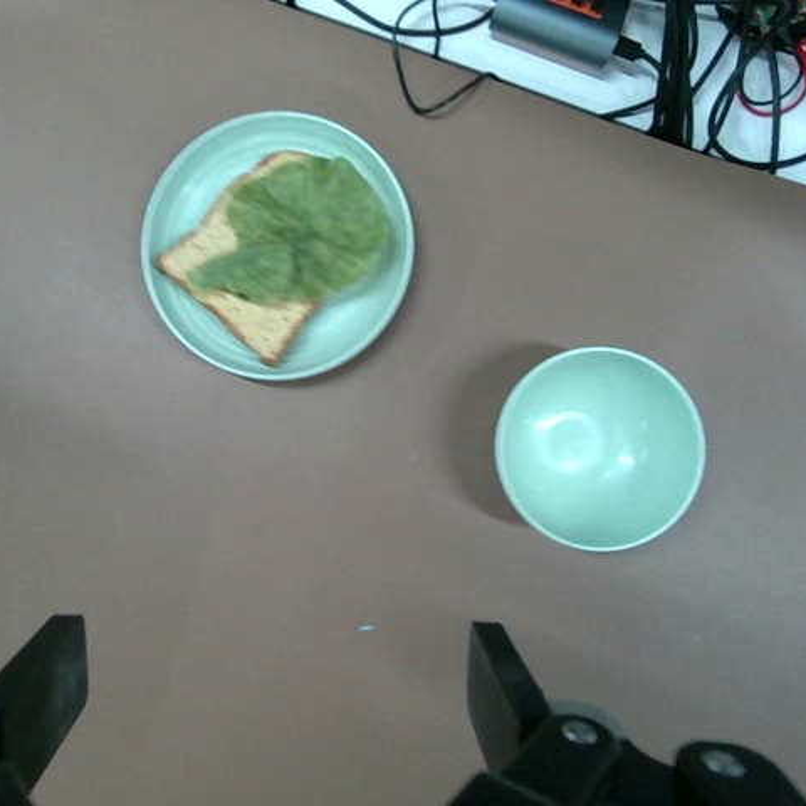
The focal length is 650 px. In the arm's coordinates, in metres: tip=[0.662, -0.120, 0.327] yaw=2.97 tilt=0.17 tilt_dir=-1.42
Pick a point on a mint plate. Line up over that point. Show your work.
Mint plate: at (180, 301)
Going straight down, the gripper lands at: (330, 523)
Offset right in the picture: about -0.110 m
Offset up in the picture: about 0.169 m
Picture right, in the arm's axes = (cos(yaw), sin(yaw)) = (cos(2.97), sin(2.97)) = (-0.985, 0.171)
Picture up, in the arm's axes = (-sin(yaw), cos(yaw)) = (-0.171, -0.985)
Move = offset right * picture right + offset up * picture up = -0.110 * (-0.985, 0.171) + 0.169 * (-0.171, -0.985) = (0.079, -0.185) m
Target = tip + move = (0.662, -0.120) + (0.079, -0.185) = (0.741, -0.305) m
Length of the move = sqrt(0.079^2 + (-0.185)^2) = 0.201 m
Lined up to begin with (within 0.02 m)? 0.201 >= 0.02, so no
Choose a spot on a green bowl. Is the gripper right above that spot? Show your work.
Green bowl: at (600, 449)
Going straight down, the gripper lands at: (330, 523)
Offset right in the picture: about 0.195 m
Offset up in the picture: about 0.052 m
Picture right, in the arm's axes = (cos(yaw), sin(yaw)) = (cos(2.97), sin(2.97)) = (-0.985, 0.171)
Picture up, in the arm's axes = (-sin(yaw), cos(yaw)) = (-0.171, -0.985)
Move = offset right * picture right + offset up * picture up = 0.195 * (-0.985, 0.171) + 0.052 * (-0.171, -0.985) = (-0.201, -0.018) m
Target = tip + move = (0.662, -0.120) + (-0.201, -0.018) = (0.461, -0.138) m
Length of the move = sqrt((-0.201)^2 + (-0.018)^2) = 0.202 m
Lined up (within 0.02 m)? 0.202 >= 0.02, so no
